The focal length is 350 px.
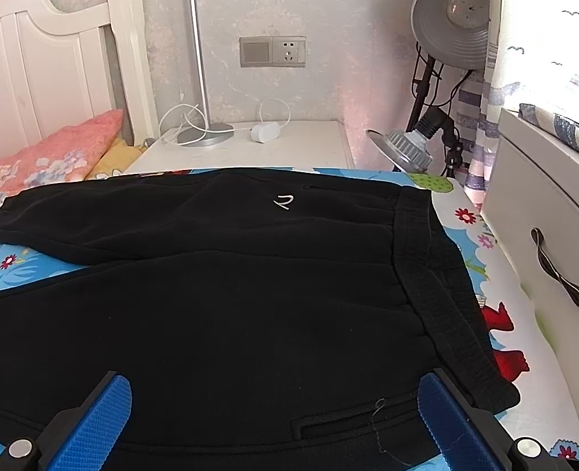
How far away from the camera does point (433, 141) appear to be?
72.5 centimetres

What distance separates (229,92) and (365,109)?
15.01 inches

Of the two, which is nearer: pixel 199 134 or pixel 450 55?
pixel 450 55

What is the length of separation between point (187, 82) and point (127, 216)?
1.982 feet

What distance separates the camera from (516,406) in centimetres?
23.8

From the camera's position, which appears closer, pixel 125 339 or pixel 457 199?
pixel 125 339

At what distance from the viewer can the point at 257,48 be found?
840mm

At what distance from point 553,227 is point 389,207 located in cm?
21.6

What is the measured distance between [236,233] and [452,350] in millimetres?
256

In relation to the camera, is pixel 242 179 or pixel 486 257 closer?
pixel 486 257

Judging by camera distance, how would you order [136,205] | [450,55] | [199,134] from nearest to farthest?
[136,205] < [450,55] < [199,134]

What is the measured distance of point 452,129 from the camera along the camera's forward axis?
2.153 feet

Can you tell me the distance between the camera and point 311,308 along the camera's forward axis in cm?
31.7

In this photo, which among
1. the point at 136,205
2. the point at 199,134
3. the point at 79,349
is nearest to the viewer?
the point at 79,349

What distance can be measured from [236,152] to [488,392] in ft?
2.243

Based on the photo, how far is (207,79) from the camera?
89.2cm

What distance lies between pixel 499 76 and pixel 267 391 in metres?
0.514

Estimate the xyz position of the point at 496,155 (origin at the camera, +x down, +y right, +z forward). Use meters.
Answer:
(-0.128, 0.310, 0.448)

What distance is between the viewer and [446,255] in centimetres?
37.6

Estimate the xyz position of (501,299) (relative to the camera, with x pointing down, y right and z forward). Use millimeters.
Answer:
(67, 248, 346)

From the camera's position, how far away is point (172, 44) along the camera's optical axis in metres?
0.830

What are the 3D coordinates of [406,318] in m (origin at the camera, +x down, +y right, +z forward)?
(0.074, 0.108, 0.299)

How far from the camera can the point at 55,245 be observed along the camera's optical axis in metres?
0.421
